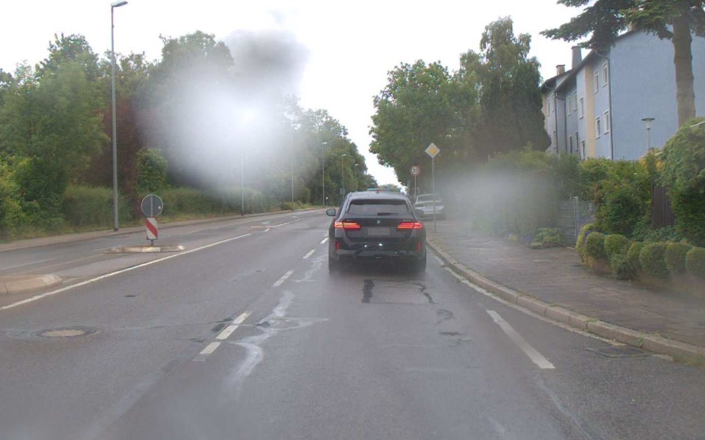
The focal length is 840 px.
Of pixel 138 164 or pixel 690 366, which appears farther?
pixel 138 164

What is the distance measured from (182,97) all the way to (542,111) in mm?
28133

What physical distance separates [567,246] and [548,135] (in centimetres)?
3626

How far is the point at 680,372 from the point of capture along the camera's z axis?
708 centimetres

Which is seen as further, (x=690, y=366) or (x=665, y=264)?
(x=665, y=264)

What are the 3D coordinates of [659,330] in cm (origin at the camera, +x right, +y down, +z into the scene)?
(319, 109, 865)

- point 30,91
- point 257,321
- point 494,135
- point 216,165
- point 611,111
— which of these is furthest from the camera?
point 216,165

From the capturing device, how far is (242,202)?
3111 inches

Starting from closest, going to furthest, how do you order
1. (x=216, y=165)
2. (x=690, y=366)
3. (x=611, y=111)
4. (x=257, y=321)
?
(x=690, y=366) → (x=257, y=321) → (x=611, y=111) → (x=216, y=165)

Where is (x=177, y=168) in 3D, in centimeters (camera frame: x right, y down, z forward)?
(-1430, -401, 6886)

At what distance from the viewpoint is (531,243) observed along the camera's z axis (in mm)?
20831

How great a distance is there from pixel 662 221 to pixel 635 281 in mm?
1296

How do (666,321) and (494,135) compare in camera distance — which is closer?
(666,321)

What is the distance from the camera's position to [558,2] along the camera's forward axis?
25.4 m

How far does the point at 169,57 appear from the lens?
69.2 m

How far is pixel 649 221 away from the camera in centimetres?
1393

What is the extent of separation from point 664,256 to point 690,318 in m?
2.75

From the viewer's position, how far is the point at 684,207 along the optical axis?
11587mm

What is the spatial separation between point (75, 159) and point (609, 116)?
2913 cm

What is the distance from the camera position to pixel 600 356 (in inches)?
308

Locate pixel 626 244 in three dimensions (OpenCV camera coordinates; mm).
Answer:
(4440, 381, 13467)

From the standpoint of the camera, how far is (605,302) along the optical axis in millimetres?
10807

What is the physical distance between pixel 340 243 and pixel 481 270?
262 cm
